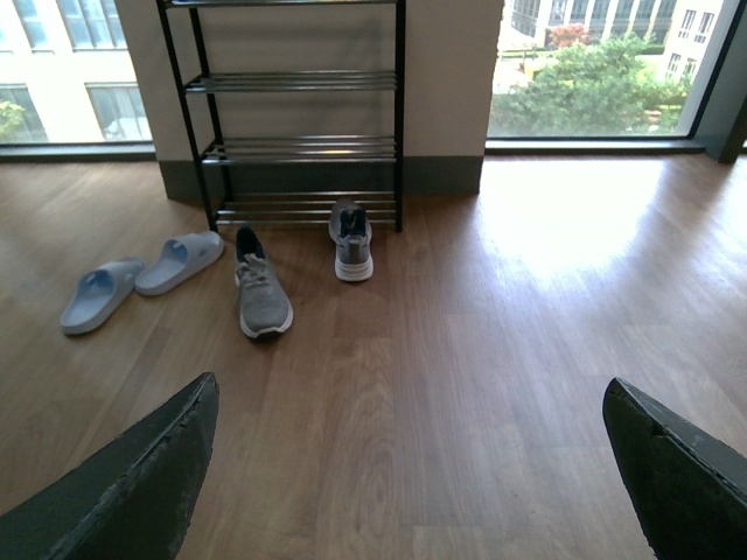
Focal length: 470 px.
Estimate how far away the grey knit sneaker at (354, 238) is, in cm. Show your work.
Physical span ≈ 8.7 cm
Endpoints: (335, 242), (372, 236)
Span in the image = √((372 - 335)² + (242 - 236)²) = 37 px
Distance = focal length · physical span / span in the image = 470 · 8.7 / 37 = 110.5 cm
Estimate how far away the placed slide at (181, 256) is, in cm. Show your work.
Physical span ≈ 23.3 cm
Endpoints: (135, 286), (217, 234)
Span in the image = √((217 - 135)² + (286 - 234)²) = 97 px
Distance = focal length · physical span / span in the image = 470 · 23.3 / 97 = 112.9 cm
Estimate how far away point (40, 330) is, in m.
0.946
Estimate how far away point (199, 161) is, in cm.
132.6
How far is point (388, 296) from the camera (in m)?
1.014
